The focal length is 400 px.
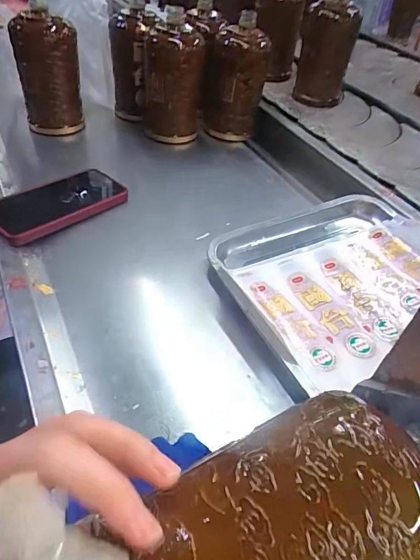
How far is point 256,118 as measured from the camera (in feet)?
2.307

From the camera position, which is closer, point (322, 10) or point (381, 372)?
point (381, 372)

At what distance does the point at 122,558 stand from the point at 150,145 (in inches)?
25.21

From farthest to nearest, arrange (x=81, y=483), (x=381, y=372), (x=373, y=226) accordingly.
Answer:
(x=373, y=226), (x=381, y=372), (x=81, y=483)

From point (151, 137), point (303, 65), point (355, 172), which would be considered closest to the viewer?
point (355, 172)

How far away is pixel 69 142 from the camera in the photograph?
678 millimetres

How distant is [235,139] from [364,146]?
0.217 meters

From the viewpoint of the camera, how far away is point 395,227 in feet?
1.690

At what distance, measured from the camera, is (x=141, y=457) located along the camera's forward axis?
0.167 meters

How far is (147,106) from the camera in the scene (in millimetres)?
666

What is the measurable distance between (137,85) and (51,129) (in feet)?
0.546

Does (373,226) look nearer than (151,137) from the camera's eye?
Yes

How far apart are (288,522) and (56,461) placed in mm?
92

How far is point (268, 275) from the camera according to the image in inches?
17.78

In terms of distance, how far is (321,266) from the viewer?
1.539 ft

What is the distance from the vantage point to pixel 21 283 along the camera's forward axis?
408 mm

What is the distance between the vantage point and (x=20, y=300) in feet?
1.291

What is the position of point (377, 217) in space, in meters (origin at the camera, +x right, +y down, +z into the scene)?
(0.221, -0.082, 0.533)

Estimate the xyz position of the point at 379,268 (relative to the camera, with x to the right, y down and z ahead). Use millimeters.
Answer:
(200, -13, 476)

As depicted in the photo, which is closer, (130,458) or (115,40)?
(130,458)

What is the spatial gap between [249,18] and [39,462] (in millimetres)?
704

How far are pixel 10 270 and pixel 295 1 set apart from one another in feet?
2.495

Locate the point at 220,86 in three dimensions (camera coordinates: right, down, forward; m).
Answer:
(0.017, -0.312, 0.656)
